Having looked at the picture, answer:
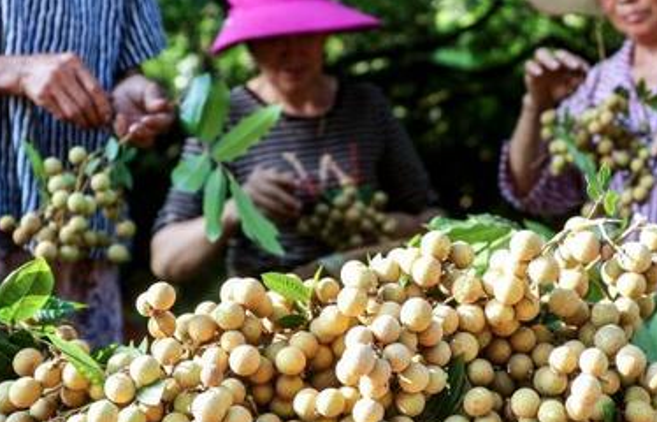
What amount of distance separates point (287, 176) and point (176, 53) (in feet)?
17.2

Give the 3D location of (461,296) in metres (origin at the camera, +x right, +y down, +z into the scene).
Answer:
(0.14, 0.09, 1.28)

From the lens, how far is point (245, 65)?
603cm

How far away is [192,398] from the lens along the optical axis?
4.02ft

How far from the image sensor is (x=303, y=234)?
2.87 m

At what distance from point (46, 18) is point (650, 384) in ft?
4.15

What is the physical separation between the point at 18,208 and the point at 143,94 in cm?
28

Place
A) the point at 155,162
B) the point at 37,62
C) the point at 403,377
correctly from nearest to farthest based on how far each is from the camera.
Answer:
the point at 403,377, the point at 37,62, the point at 155,162

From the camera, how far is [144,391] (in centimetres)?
122

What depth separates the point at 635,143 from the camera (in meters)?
2.38

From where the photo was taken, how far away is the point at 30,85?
1900 mm

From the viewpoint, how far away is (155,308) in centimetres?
127

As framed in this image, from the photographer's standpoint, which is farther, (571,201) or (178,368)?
(571,201)

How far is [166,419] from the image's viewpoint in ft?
3.95

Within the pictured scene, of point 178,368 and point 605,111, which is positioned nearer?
point 178,368

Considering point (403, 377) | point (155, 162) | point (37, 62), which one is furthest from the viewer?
point (155, 162)

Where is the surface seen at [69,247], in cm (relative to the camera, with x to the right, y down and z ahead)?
(-40, 6, 194)

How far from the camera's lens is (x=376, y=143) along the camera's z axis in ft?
10.2

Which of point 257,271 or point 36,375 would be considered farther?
point 257,271

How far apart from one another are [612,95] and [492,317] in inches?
49.6

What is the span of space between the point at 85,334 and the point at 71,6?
0.56 metres

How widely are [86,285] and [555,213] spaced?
1.11 m

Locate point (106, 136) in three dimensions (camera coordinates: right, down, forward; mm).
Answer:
(-384, -131, 2138)
